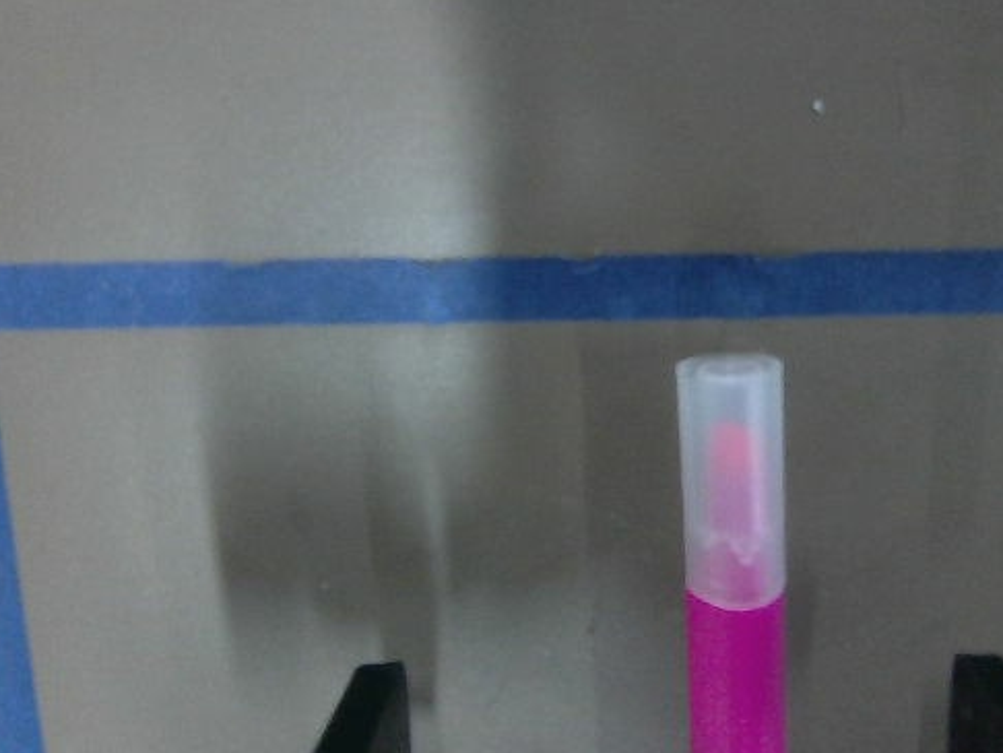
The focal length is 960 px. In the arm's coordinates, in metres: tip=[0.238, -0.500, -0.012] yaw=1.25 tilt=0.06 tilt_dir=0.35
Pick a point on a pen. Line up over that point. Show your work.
Pen: pixel (729, 393)
Going straight down, the gripper lands at: (674, 687)
Offset right in the image ≈ 0.008 m
Offset up in the image ≈ 0.053 m
Image right, in the arm's axes = (cos(yaw), sin(yaw)) = (cos(1.25), sin(1.25)) = (0.315, 0.949)
Image up, in the arm's axes = (-sin(yaw), cos(yaw)) = (-0.949, 0.315)
Move = offset right × image right + offset up × image up = 0.008 × (0.315, 0.949) + 0.053 × (-0.949, 0.315) = (-0.048, 0.024) m
New position = tip + move = (0.238, -0.500) + (-0.048, 0.024) = (0.190, -0.476) m
Distance to move = √((-0.048)² + 0.024²) = 0.054 m
Lined up already (within 0.02 m)? 0.054 ≥ 0.02, so no
